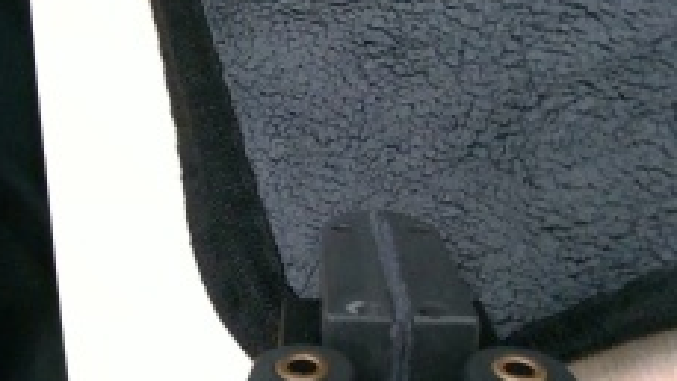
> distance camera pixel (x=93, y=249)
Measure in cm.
About 12.8 cm
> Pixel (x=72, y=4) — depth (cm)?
About 15.9 cm
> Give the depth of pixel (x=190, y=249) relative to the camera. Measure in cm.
About 10.6 cm
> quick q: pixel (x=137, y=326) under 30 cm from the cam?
Yep
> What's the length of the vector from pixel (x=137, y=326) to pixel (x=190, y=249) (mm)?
About 25 mm
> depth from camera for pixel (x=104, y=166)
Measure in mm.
About 137 mm
